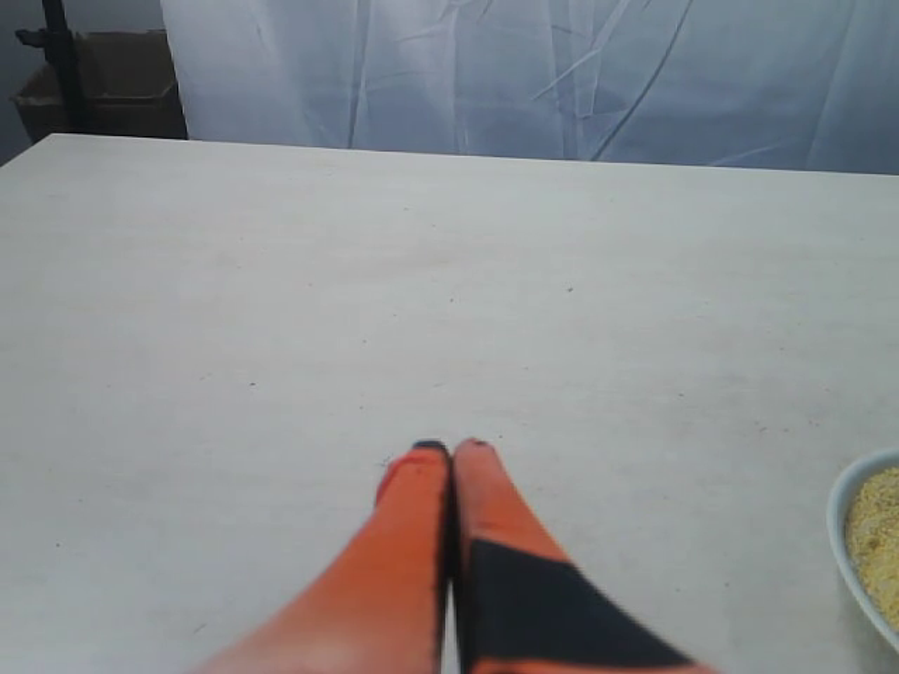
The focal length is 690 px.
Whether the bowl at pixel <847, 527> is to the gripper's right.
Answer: yes
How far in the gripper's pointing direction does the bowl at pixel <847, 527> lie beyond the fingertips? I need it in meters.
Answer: 0.141 m
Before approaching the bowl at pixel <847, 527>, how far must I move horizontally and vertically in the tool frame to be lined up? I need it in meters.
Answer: right: 0.166 m, down: 0.118 m
